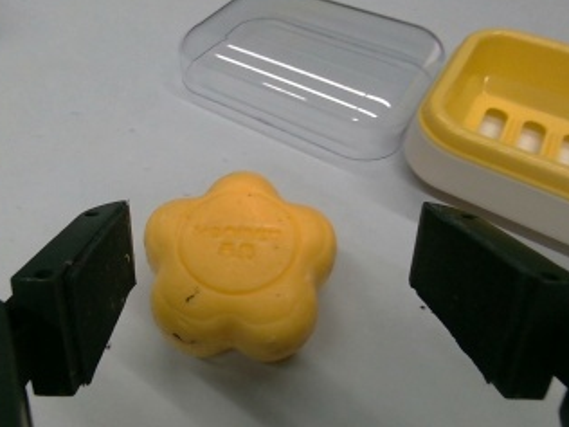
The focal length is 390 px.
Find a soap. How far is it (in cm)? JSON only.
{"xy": [240, 265], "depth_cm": 11.6}
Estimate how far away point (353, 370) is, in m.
0.132
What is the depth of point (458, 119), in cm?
18.8
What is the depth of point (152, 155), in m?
0.193
